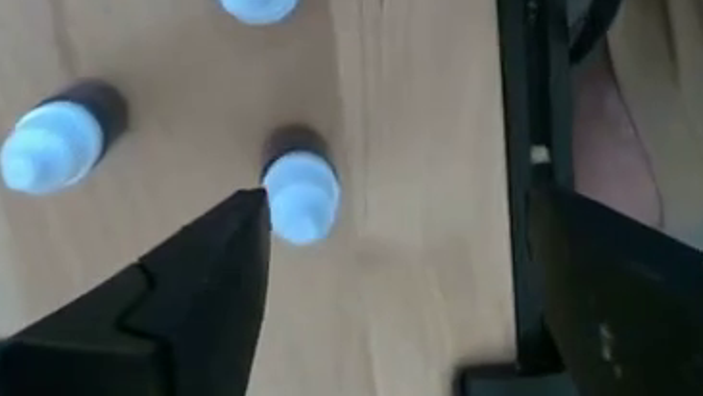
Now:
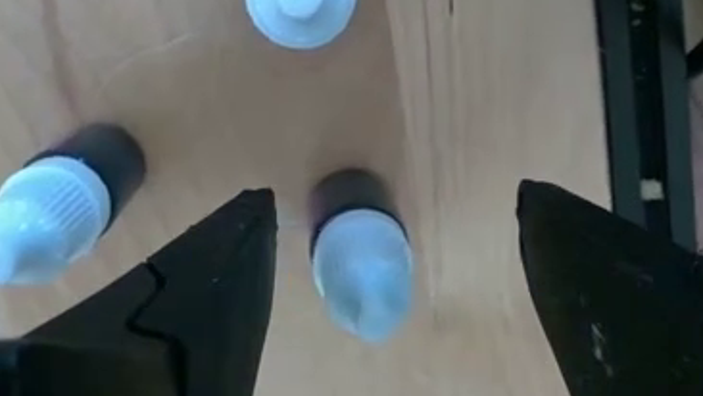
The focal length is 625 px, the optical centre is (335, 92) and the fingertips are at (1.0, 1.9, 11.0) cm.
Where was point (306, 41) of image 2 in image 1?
[261, 20]
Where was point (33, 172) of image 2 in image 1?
[44, 111]
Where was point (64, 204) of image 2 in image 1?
[70, 136]
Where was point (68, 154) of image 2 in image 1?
[69, 100]
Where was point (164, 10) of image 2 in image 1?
out of view
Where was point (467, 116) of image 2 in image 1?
[392, 87]
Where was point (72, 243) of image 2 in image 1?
[75, 164]
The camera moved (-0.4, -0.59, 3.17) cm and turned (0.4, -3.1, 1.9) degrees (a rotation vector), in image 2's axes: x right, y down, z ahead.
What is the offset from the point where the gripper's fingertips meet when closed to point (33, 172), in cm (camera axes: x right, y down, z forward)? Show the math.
Match in image 1: (44, 111)
Lens distortion: small
Without the rotation = (44, 111) rotated by (-0.4, 3.1, -1.9) degrees = (85, 124)
Disparity in x = 85 - 33 = 52 px
Pixels from centre = 85 - 335 = -250 px
Depth = (focal length * move right - pixels from centre * move ahead) / disparity = (625 * (-0.4) - (-250) * 3.17) / 52 = (-250 - (-792.5)) / 52 = 542.5 / 52 = 10.4 cm
Right of the camera = (x - centre x) * depth / focal length = (33 - 335) * 10.4 / 625 = -5.0 cm
Down from the camera = (y - centre y) * depth / focal length = (172 - 92) * 10.4 / 625 = 1.3 cm
From the fingertips = (right, down, depth) - fingertips = (-5.0, 1.3, 10.4) - (1.0, 1.9, 11.0) = (-6.0, -0.6, -0.6) cm
Between the fingers? no
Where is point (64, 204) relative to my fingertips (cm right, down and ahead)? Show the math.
Match in image 1: (70, 136)
Lens distortion: small
Without the rotation = (70, 136) rotated by (-0.4, 3.1, -1.9) degrees = (111, 147)
Disparity in y = 147 - 204 = -57 px
Pixels from centre = 147 - 92 = 55 px
Depth = (focal length * move down - pixels from centre * move ahead) / disparity = (625 * (-0.59) - 55 * 3.17) / (-57) = (-368.75 - 174.35) / (-57) = -543.1 / (-57) = 9.5 cm
Right of the camera = (x - centre x) * depth / focal length = (64 - 335) * 9.5 / 625 = -4.1 cm
Down from the camera = (y - centre y) * depth / focal length = (204 - 92) * 9.5 / 625 = 1.7 cm
From the fingertips = (right, down, depth) - fingertips = (-4.1, 1.7, 9.5) - (1.0, 1.9, 11.0) = (-5.1, -0.2, -1.5) cm
Between the fingers? no
